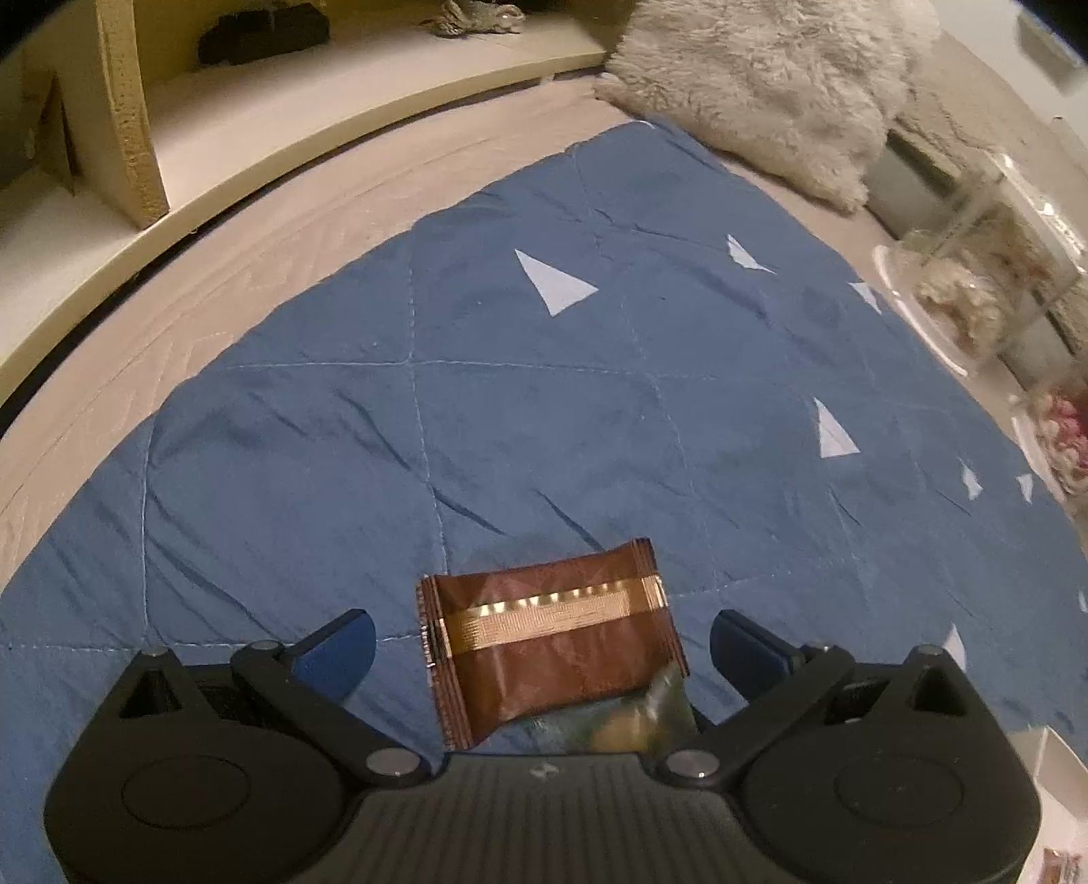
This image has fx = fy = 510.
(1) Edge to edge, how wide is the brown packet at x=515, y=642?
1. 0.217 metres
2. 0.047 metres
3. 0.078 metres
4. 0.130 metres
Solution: 2.
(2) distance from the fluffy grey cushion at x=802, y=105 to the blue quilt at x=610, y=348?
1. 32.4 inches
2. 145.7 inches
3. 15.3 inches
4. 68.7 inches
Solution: 3.
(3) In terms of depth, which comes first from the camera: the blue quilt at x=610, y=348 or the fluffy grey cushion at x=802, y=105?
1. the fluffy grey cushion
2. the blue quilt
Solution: 2.
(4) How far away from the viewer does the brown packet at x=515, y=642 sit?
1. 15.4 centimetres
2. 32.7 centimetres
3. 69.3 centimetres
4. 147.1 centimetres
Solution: 1.
